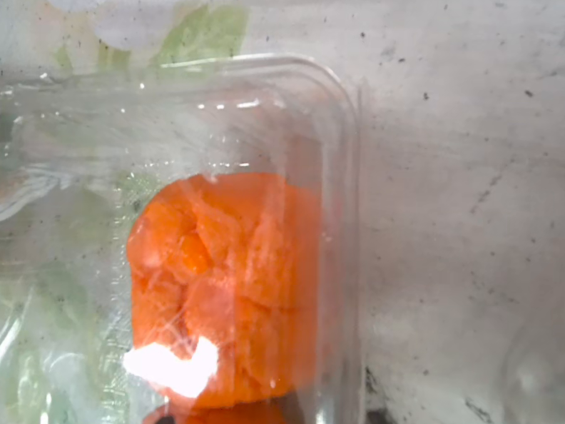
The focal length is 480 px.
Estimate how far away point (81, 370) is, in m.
0.195
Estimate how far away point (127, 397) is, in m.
0.185
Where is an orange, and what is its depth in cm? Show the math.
Location: (224, 238)
Endpoints: (132, 290), (315, 290)
Apparent size = 315 - 132 = 183 px
Actual size ≈ 5.4 cm
Distance = focal length × actual size / apparent size = 480 × 5.4 / 183 = 14.2 cm
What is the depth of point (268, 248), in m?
0.131
